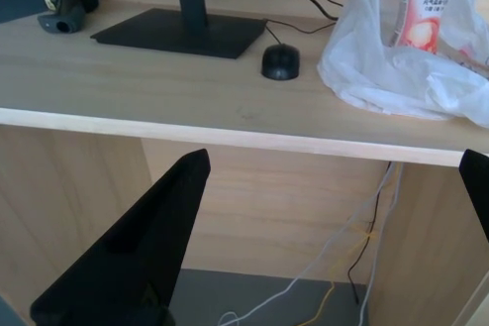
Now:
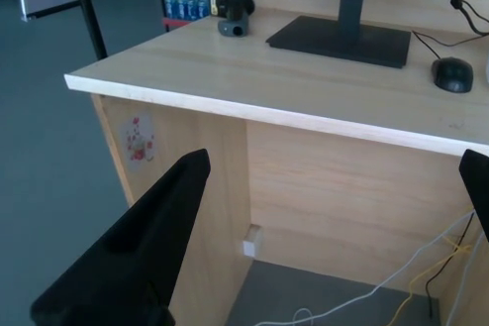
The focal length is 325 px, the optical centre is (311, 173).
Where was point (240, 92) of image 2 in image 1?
[21, 94]
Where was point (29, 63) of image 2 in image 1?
out of view
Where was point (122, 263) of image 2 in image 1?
on the gripper
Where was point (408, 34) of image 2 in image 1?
[262, 22]
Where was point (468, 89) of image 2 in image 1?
[294, 76]
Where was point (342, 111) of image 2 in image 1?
[129, 108]
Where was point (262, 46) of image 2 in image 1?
[89, 42]
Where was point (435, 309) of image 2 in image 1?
[361, 295]
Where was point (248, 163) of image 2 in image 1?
[148, 167]
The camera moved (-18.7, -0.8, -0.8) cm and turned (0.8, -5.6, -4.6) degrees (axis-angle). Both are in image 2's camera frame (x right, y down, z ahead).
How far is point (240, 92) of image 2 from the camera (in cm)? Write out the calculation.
Same point in image 1: (21, 94)
Lens distortion: small
Corrected for the turn = (21, 94) rotated by (-0.8, 5.6, 4.6) degrees = (81, 85)
Shift in x = 81 - 240 = -159 px
Pixels from centre = 81 - 311 = -230 px
Depth = (focal length * move right - pixels from centre * move ahead) / shift = (325 * (-18.7) - (-230) * (-0.8)) / (-159) = (-6077.5 - 184) / (-159) = -6261.5 / (-159) = 39.4 cm
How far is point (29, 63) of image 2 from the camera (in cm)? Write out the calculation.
Same point in image 1: out of view, so can't triangulate
Estimated depth ~ 241.6 cm
